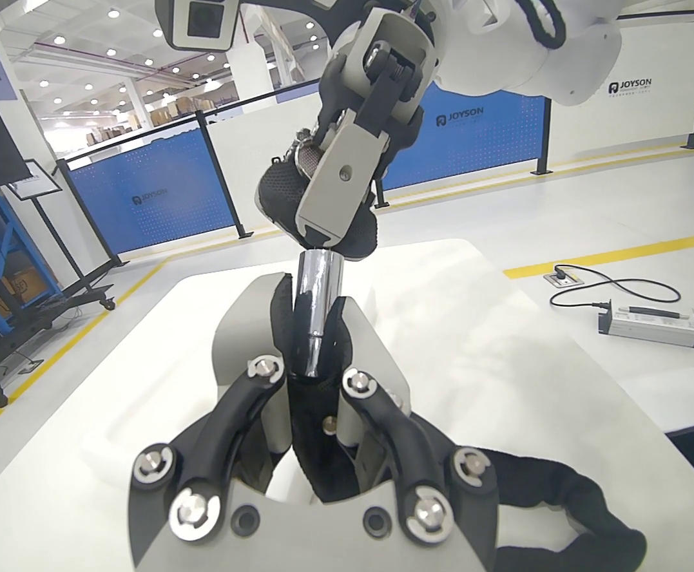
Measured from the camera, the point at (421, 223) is 8.3 ft away.
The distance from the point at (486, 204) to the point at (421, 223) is 1.8 ft.
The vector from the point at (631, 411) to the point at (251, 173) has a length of 10.5 ft.
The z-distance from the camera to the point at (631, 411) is 0.8 ft.
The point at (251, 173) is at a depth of 9.8 ft.
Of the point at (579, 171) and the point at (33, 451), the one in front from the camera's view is the point at (33, 451).
